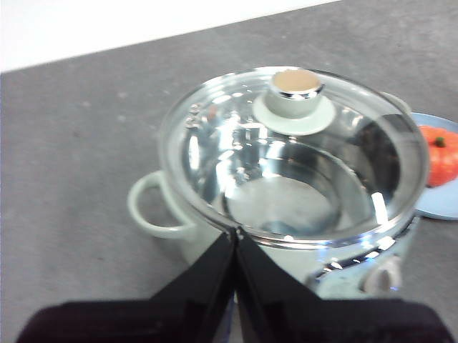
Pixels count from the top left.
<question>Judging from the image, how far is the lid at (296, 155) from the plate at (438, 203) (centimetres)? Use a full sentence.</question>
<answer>The segment joining the lid at (296, 155) and the plate at (438, 203) has a length of 19.0 cm.</answer>
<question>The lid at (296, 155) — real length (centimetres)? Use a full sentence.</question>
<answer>At full length, the lid at (296, 155) measures close to 23.2 cm.</answer>
